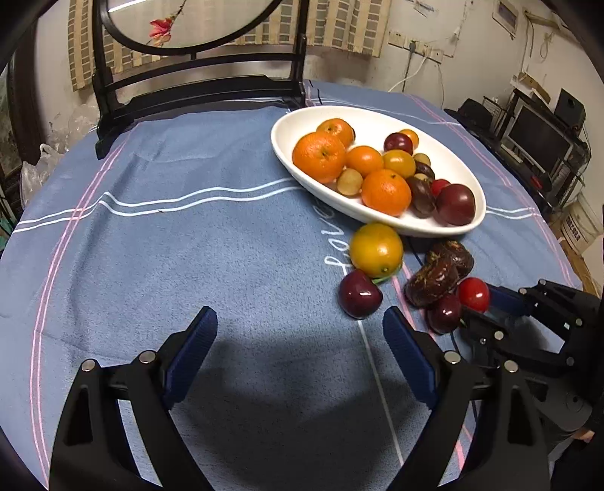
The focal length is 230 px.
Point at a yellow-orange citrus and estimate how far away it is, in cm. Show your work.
Position in the image: (375, 249)
Opposite edges: (354, 233), (400, 269)
Size in the image = sqrt((400 - 354)^2 + (269 - 233)^2) = 58 px
Real size: about 3.9 cm
Depth = focal length * real size / size in the image = 230 * 3.9 / 58 = 15.5 cm
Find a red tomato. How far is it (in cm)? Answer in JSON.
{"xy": [473, 295], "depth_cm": 13.4}
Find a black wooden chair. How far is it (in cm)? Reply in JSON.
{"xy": [196, 91], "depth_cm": 29.1}
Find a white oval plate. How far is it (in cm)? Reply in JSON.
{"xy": [278, 141], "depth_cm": 21.4}
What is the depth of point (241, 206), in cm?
19.4
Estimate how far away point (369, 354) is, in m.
0.13
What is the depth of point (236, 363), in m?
0.12
